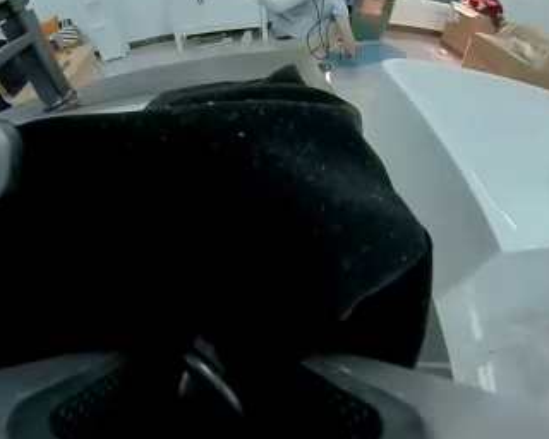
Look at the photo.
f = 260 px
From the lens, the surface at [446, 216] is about 0.6 metres away.
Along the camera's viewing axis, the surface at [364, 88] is 1.9 metres out.
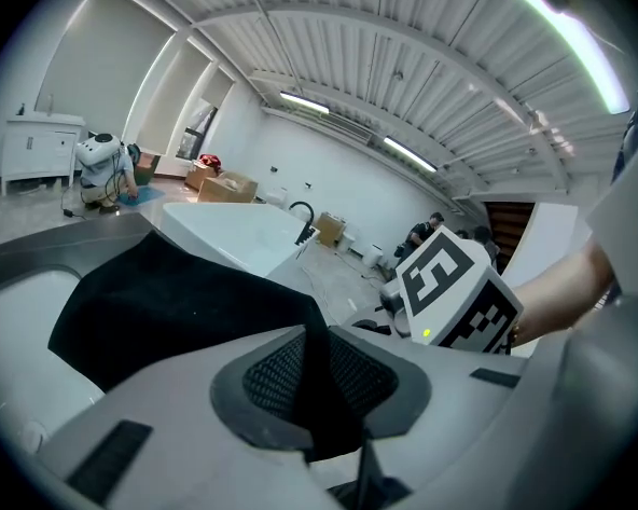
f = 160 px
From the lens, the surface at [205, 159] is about 2.6 metres away.
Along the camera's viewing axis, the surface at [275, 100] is 3.4 metres out.
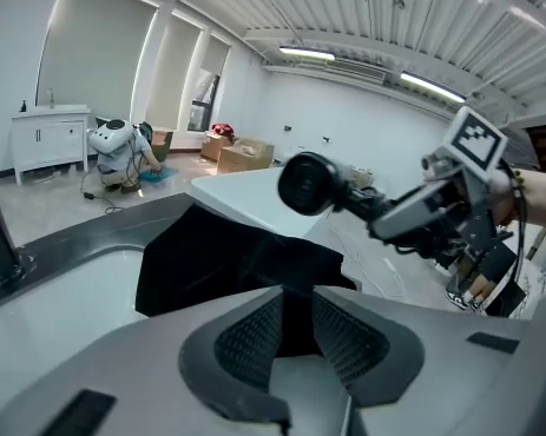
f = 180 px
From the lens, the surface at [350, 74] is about 2.9 metres away.
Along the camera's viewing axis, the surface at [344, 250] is 1.9 metres out.
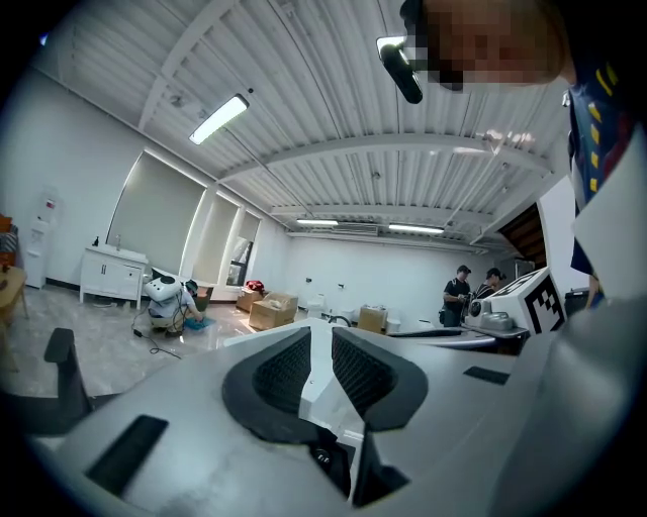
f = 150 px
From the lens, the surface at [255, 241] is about 4.5 metres away.
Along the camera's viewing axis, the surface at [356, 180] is 2.5 metres out.
